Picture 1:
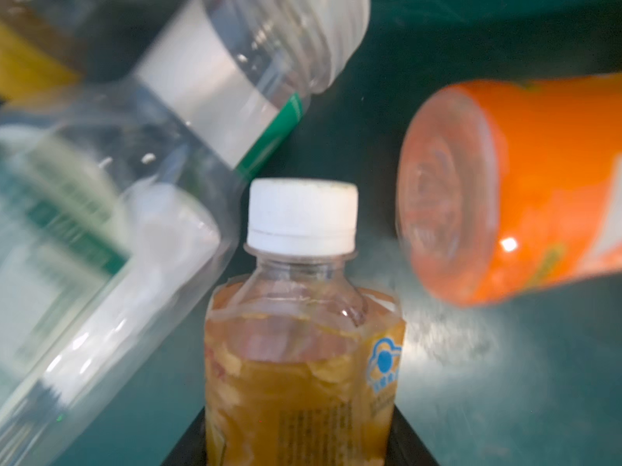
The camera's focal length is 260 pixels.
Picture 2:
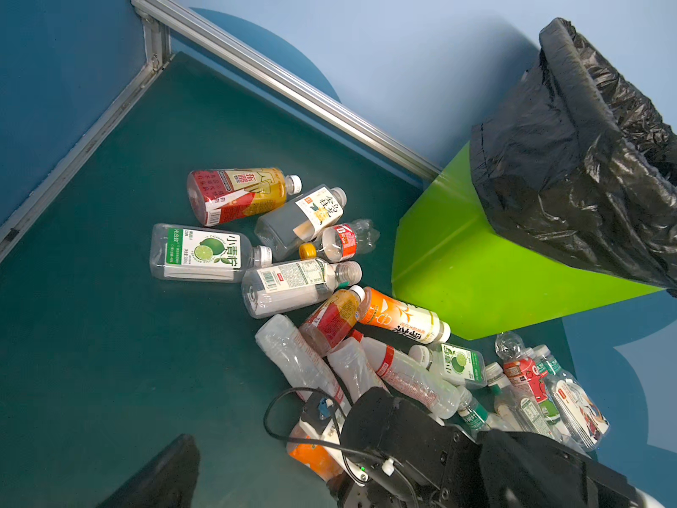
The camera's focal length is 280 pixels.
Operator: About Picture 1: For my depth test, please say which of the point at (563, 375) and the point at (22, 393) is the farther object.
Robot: point at (563, 375)
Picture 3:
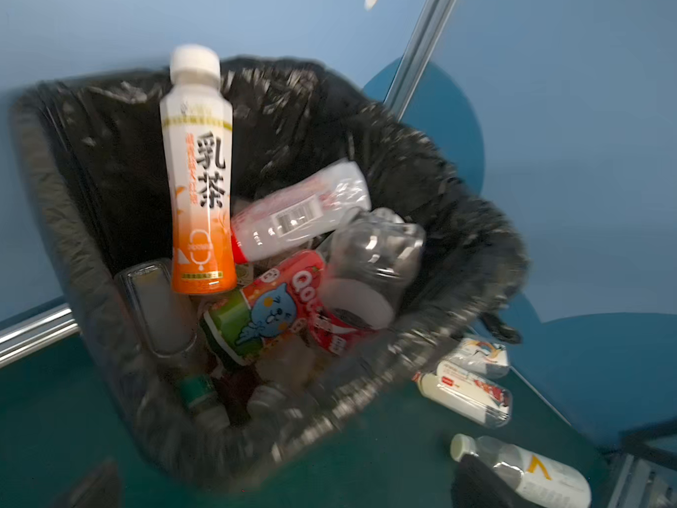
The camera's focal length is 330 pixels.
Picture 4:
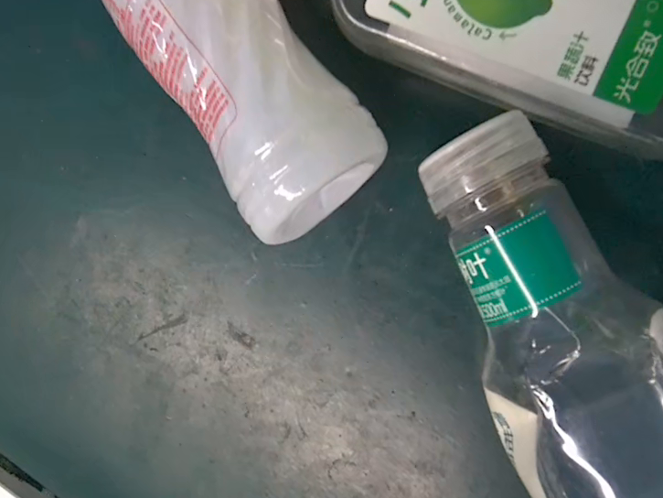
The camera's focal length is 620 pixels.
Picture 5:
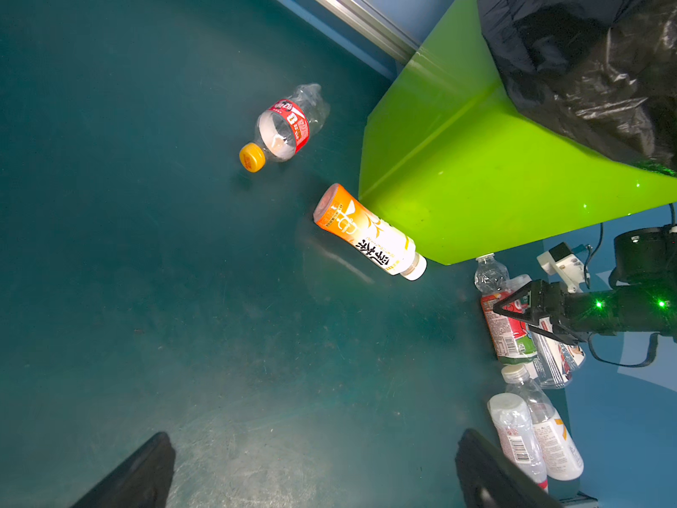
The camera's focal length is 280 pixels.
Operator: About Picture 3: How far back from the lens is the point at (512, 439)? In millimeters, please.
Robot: 611
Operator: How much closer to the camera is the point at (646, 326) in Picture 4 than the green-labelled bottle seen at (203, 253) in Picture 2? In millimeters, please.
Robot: 187
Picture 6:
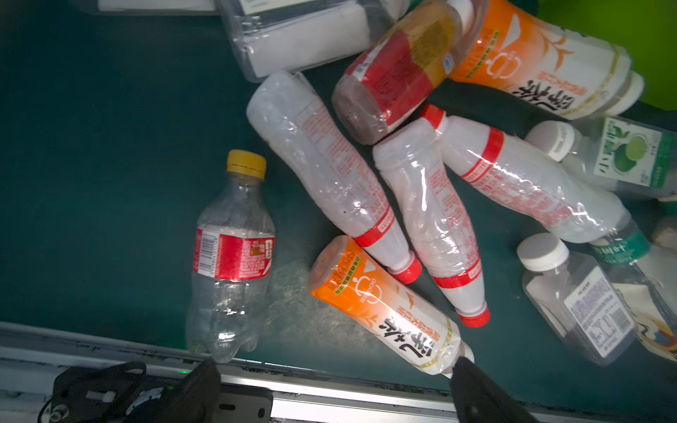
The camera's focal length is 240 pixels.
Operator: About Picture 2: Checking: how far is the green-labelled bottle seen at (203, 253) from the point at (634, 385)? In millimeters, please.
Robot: 964
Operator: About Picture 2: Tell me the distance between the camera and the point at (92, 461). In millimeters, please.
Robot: 280
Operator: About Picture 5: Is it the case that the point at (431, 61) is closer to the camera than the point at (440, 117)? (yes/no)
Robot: No.
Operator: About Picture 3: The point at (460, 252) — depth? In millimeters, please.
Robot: 289
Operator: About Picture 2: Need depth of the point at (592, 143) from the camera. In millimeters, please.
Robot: 273
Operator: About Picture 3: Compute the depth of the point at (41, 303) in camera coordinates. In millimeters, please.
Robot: 401
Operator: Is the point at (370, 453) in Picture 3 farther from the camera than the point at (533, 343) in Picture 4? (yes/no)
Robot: Yes.
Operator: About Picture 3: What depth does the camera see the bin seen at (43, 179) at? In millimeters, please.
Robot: 175
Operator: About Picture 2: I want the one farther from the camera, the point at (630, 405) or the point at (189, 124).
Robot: point at (630, 405)
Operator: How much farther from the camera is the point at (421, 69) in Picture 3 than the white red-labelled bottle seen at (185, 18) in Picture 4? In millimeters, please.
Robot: 466
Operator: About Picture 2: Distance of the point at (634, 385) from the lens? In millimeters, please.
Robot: 645
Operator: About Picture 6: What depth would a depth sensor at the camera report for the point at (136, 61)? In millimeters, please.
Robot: 203
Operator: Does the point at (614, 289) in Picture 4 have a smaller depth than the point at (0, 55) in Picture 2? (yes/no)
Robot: Yes.
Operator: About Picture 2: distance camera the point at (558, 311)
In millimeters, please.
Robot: 465
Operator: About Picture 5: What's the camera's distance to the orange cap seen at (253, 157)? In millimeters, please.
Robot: 343
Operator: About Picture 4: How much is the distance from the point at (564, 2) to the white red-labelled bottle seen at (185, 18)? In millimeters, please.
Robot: 118
